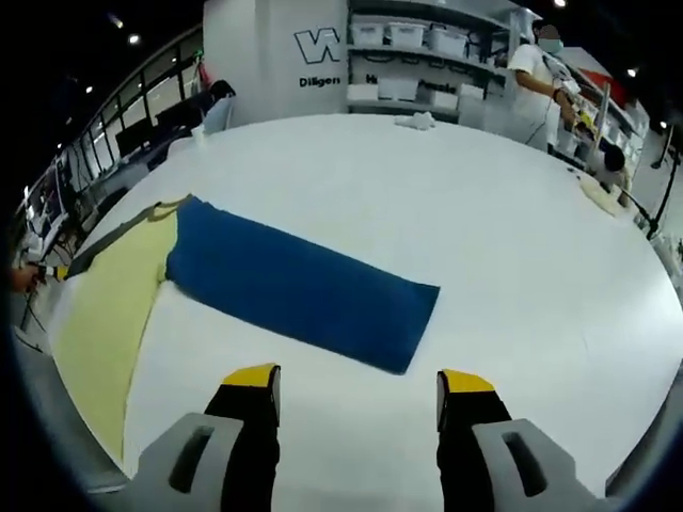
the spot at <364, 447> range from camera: 12 cm
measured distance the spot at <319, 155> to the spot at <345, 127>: 28 cm
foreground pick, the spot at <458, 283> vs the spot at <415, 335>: the spot at <415, 335>
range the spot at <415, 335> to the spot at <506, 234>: 22 cm
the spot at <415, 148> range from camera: 49 cm
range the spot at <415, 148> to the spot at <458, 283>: 42 cm
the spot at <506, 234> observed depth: 27 cm
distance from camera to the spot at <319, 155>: 45 cm
